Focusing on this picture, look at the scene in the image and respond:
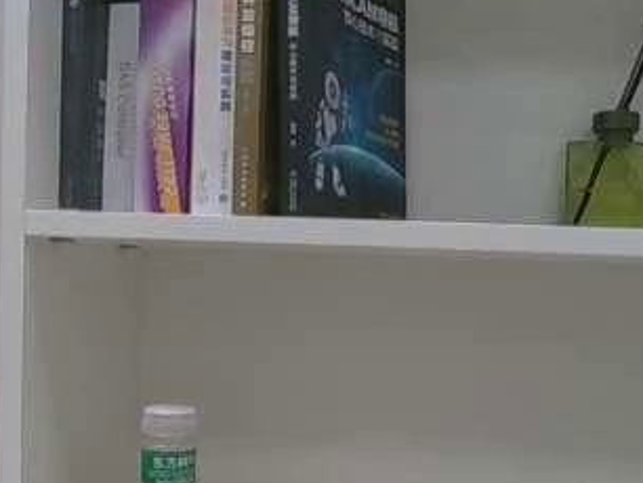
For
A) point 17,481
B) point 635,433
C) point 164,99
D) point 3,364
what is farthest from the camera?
point 635,433

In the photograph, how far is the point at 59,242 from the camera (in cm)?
64.7

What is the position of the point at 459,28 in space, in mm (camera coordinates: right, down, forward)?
(129, -197, 792)

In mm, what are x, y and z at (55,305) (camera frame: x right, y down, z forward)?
(-204, 50, 639)

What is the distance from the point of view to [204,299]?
0.817m

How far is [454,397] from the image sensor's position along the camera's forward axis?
779mm

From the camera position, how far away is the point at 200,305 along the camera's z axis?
0.817m

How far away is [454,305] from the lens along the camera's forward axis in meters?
0.783

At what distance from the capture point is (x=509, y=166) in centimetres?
78.1

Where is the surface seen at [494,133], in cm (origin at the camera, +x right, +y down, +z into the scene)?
(16.2, -10.0, 78.4)

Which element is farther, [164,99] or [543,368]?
[543,368]

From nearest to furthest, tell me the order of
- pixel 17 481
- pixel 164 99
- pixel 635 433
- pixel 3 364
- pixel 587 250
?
1. pixel 3 364
2. pixel 587 250
3. pixel 17 481
4. pixel 164 99
5. pixel 635 433

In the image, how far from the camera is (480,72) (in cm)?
78.8

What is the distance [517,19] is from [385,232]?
0.332m

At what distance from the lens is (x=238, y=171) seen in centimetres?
61.5

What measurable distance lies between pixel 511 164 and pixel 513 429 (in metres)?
0.250

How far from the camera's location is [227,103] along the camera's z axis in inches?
24.55

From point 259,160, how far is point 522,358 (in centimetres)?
32.8

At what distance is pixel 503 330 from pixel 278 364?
21.9cm

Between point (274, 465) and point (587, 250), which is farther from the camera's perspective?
point (274, 465)

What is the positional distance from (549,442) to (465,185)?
25.5 centimetres

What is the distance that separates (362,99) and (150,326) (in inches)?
12.19

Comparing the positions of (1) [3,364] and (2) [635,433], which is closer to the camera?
(1) [3,364]
